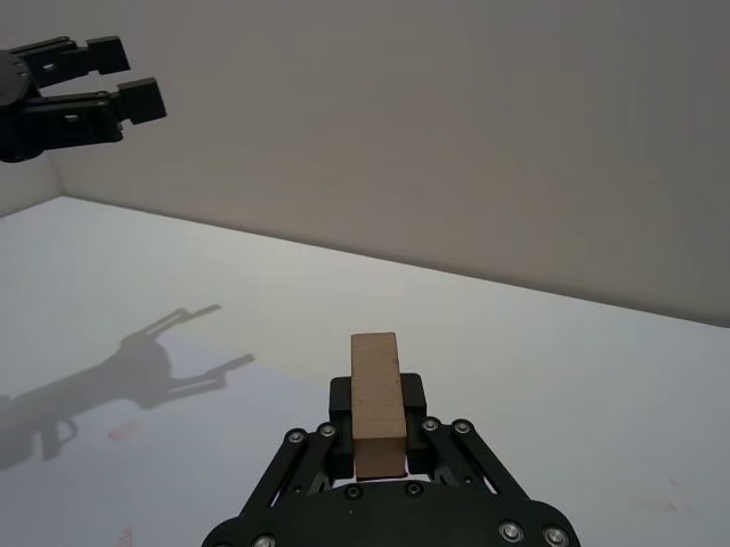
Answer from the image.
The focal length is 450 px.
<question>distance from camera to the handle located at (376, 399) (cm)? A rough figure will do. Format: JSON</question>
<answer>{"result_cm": 15}</answer>
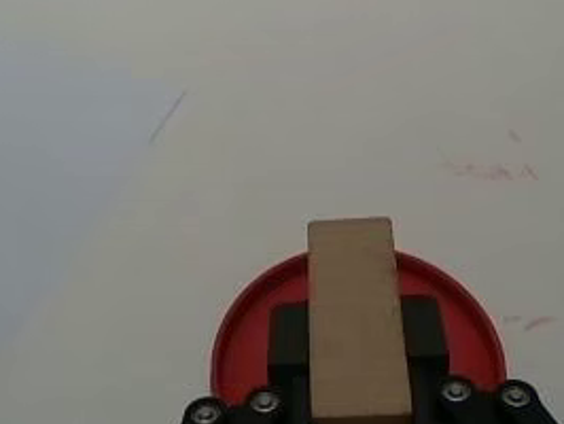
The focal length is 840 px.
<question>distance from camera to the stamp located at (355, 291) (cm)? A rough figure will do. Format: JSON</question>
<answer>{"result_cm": 16}</answer>
